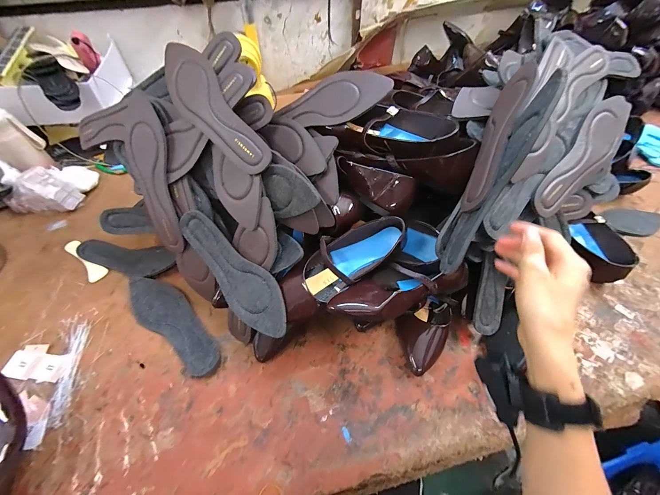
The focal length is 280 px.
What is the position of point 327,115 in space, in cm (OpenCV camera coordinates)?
(-0.5, -21.4, 44.8)

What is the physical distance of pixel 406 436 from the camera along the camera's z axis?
417mm

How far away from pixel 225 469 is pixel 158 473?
0.097 meters

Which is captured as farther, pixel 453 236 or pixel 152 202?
pixel 152 202

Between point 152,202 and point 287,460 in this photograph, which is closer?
point 287,460

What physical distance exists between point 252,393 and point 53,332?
0.404m

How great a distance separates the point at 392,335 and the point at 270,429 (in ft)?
0.817

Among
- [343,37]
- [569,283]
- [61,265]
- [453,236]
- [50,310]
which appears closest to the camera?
[569,283]

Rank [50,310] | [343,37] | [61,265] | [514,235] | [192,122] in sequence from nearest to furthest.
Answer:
[514,235], [192,122], [50,310], [61,265], [343,37]

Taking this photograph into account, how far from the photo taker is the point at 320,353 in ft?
1.608

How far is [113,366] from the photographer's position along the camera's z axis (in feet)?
1.575

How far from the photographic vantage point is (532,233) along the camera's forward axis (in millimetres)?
295

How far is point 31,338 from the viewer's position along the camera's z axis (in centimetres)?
51.8

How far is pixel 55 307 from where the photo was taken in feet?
1.806

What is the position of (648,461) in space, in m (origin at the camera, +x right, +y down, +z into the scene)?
(1.006, 0.678, 0.877)

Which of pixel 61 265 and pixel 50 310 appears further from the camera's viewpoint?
pixel 61 265

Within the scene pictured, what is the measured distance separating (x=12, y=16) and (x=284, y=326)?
115.6 cm

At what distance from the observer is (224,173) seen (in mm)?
438

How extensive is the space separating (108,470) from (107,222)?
417 millimetres

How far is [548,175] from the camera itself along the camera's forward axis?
0.419m

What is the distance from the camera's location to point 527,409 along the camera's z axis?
10.30 inches

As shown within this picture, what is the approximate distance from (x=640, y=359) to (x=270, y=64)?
123.5 cm

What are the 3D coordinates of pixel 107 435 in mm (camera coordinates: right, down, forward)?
(-341, 287, 424)
